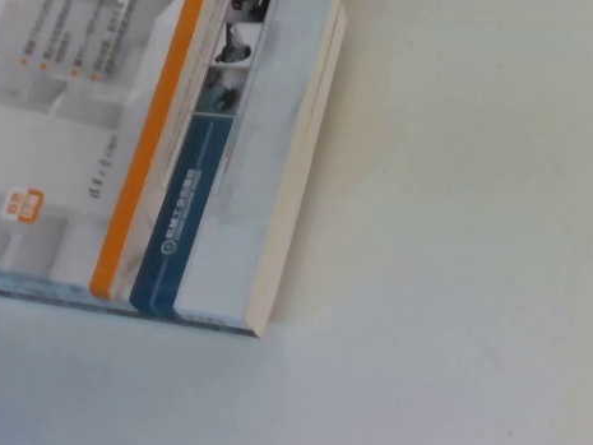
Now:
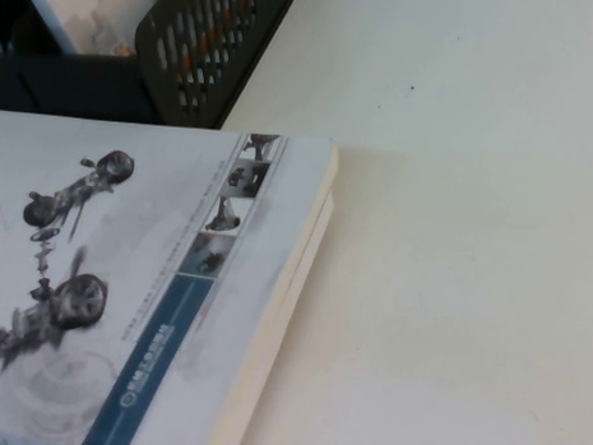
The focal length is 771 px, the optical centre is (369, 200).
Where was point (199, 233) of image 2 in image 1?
[210, 67]
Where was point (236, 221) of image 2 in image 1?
[247, 50]
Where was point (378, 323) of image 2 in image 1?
[404, 144]
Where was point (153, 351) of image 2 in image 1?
[185, 197]
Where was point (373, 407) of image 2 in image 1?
[406, 230]
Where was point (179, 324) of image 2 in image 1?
[205, 168]
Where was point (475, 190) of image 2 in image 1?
out of view
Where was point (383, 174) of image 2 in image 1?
out of view
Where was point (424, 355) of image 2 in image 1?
[453, 174]
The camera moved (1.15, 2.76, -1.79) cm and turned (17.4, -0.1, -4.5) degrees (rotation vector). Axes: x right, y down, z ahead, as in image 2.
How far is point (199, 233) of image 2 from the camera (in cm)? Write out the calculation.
Match in image 1: (210, 67)
Lens distortion: small
Corrected for the turn = (210, 67) rotated by (-17.4, 0.1, 4.5) degrees = (214, 291)
Shift in y = 291 - 233 = 58 px
Pixels from centre = 291 - 200 = 91 px
Depth = (focal length * move down - pixels from centre * move ahead) / shift = (771 * 2.76 - 91 * (-1.79)) / 58 = (2127.96 - (-162.89)) / 58 = 2290.85 / 58 = 39.5 cm
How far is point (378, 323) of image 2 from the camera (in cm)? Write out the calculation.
Match in image 1: (404, 144)
Lens distortion: small
Corrected for the turn = (404, 144) rotated by (-17.4, 0.1, 4.5) degrees = (401, 384)
Shift in y = 384 - 323 = 61 px
Pixels from centre = 384 - 200 = 184 px
Depth = (focal length * move down - pixels from centre * move ahead) / shift = (771 * 2.76 - 184 * (-1.79)) / 61 = (2127.96 - (-329.36)) / 61 = 2457.32 / 61 = 40.3 cm
